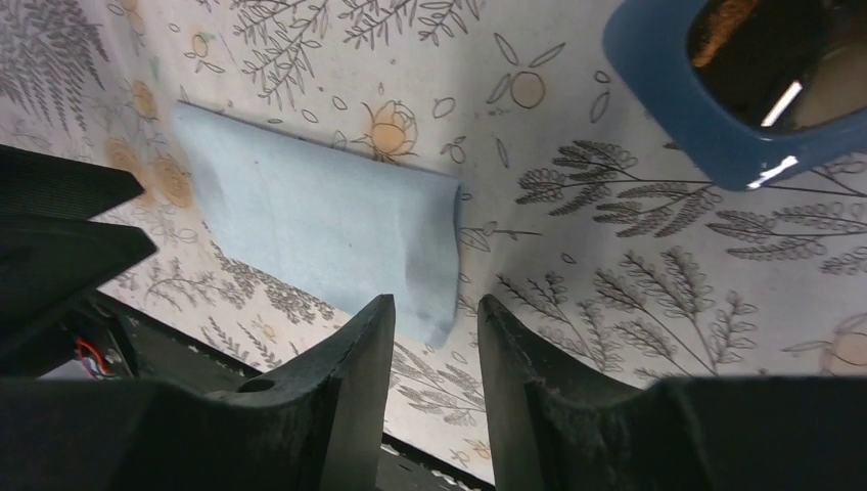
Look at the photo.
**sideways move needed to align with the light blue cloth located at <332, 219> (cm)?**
left 4.0

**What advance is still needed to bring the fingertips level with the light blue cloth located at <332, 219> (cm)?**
3.8

